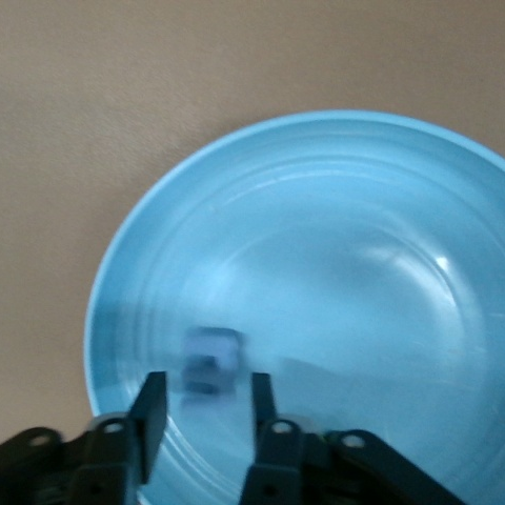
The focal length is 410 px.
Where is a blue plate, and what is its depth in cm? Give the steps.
Location: (375, 263)
Edges: (325, 112), (325, 428)
Apparent size = 428 - 112 = 316 px
Physical size ~ 13.1 cm
Distance from the camera = focal length * physical size / apparent size = 410 * 13.1 / 316 = 17.0 cm
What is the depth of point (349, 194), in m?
0.16
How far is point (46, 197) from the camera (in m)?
0.19
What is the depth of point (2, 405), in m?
0.21
